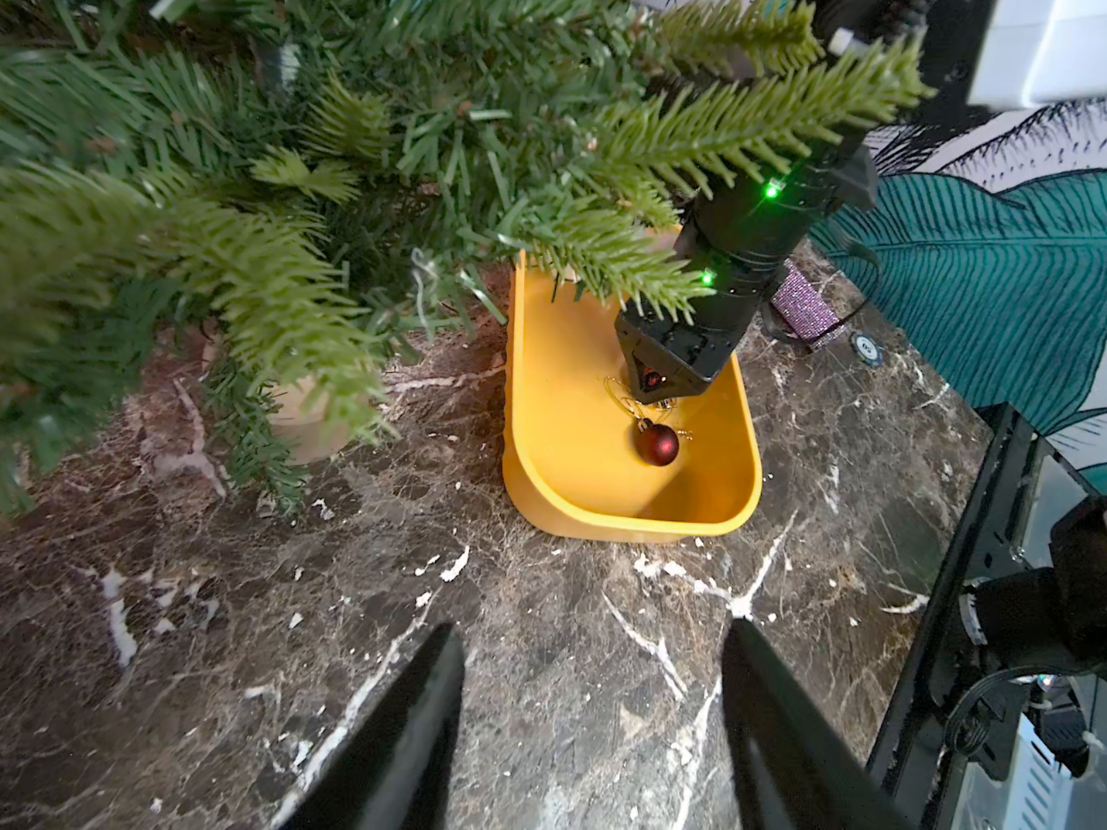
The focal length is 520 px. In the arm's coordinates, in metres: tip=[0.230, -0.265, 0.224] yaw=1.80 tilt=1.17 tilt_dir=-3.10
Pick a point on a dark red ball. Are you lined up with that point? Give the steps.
Dark red ball: at (657, 440)
Spot straight below the gripper: (414, 730)
Error right in the image: about 0.126 m
Error up in the image: about 0.157 m
Image right, in the arm's axes = (cos(yaw), sin(yaw)) = (cos(1.80), sin(1.80)) = (-0.227, 0.974)
Image up, in the arm's axes = (-sin(yaw), cos(yaw)) = (-0.974, -0.227)
Move = error right * image right + error up * image up = 0.126 * (-0.227, 0.974) + 0.157 * (-0.974, -0.227) = (-0.182, 0.087) m
New position = tip + move = (0.230, -0.265) + (-0.182, 0.087) = (0.048, -0.178) m
Length of the move = sqrt((-0.182)^2 + 0.087^2) = 0.202 m
Lined up (within 0.02 m)? 0.202 >= 0.02, so no
